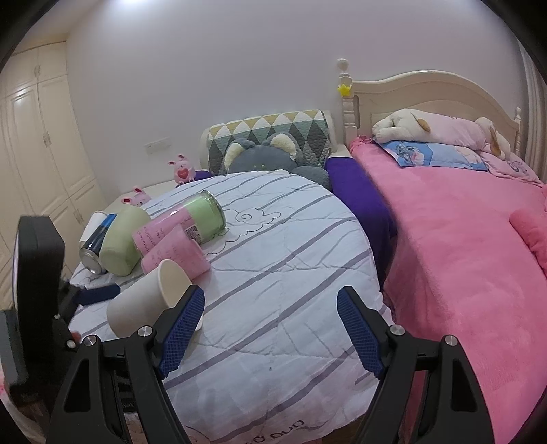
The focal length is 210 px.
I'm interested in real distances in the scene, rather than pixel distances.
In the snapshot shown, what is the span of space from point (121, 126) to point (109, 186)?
64.5cm

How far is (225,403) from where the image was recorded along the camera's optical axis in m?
0.122

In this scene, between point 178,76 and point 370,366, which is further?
point 178,76

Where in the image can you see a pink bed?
(461, 239)

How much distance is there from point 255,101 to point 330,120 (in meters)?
0.445

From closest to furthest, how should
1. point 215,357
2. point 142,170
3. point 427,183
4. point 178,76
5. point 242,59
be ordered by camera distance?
point 215,357
point 427,183
point 242,59
point 178,76
point 142,170

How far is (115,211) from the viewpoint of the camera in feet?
4.096

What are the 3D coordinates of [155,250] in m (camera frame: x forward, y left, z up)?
(0.214, 0.129, -0.018)

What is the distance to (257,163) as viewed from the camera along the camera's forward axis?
3.015 ft

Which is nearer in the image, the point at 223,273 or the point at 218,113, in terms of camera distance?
the point at 223,273

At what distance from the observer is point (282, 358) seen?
0.149 meters

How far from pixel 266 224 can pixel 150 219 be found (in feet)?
0.662

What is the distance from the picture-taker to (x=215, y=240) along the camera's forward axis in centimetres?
29.8

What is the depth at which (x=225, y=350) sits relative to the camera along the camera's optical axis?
0.161 m

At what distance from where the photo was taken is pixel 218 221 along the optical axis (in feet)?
0.956

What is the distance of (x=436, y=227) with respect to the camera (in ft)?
1.411

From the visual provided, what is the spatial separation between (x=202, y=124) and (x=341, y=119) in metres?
0.845

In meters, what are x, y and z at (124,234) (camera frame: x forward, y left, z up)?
(0.263, 0.219, 0.000)
